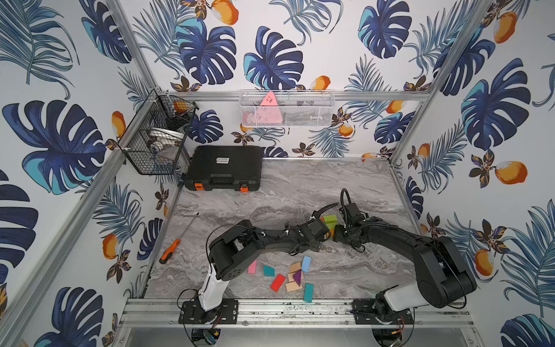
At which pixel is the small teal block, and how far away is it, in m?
(269, 271), 0.857 m
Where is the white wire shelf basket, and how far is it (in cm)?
(316, 108), 86.3 cm
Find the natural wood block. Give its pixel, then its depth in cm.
(292, 286), 81.1 cm
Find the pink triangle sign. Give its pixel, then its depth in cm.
(269, 112), 88.2 cm
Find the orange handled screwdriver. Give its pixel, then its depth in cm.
(166, 256), 86.5 cm
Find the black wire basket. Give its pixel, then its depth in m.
(164, 121), 0.958 m
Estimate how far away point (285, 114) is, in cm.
97.1
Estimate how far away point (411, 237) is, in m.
0.531
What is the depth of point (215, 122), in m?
1.095
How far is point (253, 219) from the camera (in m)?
0.999
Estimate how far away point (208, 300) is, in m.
0.606
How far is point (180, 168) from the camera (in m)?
1.220
